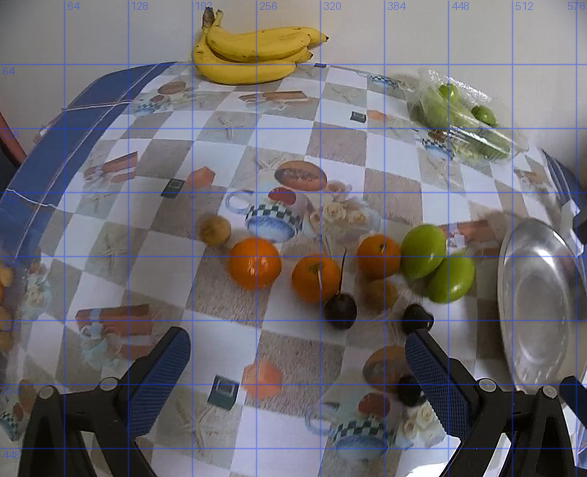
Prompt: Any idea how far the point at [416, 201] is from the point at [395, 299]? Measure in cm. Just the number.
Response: 12.2

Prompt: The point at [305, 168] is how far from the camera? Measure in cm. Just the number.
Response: 26.7

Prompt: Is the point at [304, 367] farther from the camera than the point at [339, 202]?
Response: No.

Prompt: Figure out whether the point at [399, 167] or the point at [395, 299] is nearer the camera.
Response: point at [395, 299]

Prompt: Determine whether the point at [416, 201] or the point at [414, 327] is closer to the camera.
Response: point at [414, 327]

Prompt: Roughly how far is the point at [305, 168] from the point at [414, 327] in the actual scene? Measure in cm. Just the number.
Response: 18.7

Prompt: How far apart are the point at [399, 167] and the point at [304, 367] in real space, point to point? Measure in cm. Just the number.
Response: 23.2

